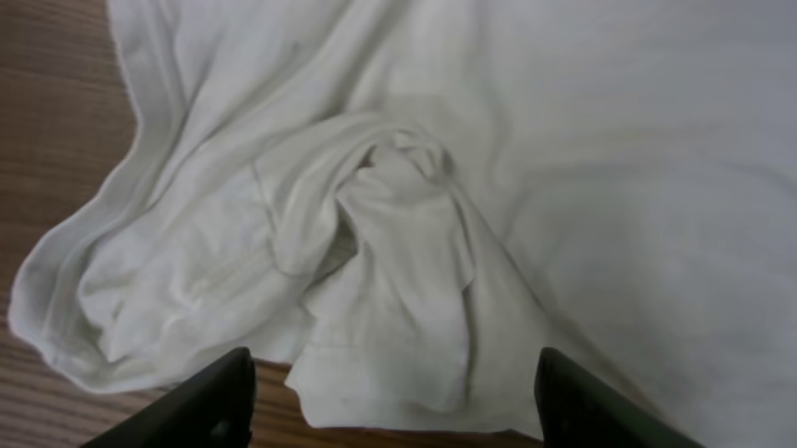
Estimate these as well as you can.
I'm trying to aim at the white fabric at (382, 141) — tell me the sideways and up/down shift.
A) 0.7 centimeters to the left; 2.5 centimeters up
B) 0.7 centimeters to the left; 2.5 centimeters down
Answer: A)
